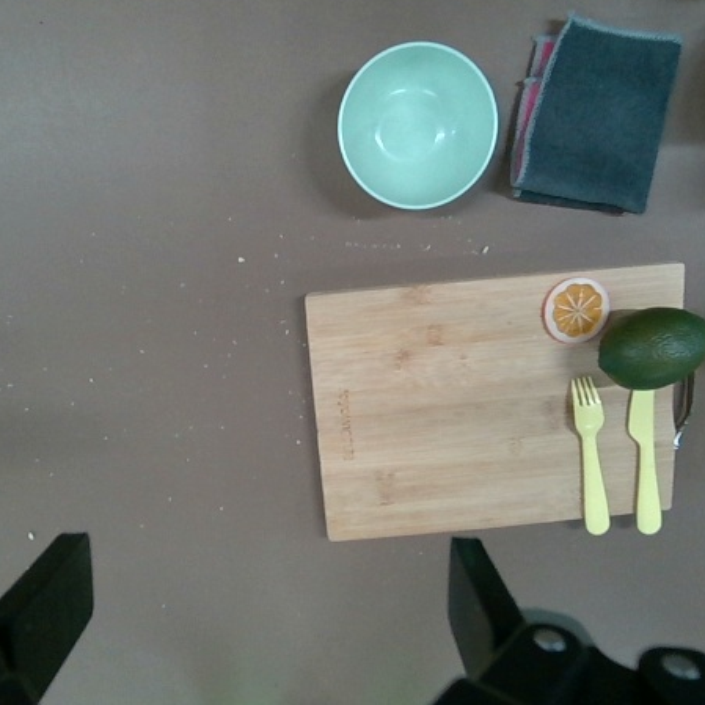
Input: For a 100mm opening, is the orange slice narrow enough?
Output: yes
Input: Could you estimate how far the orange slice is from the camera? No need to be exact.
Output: 524mm
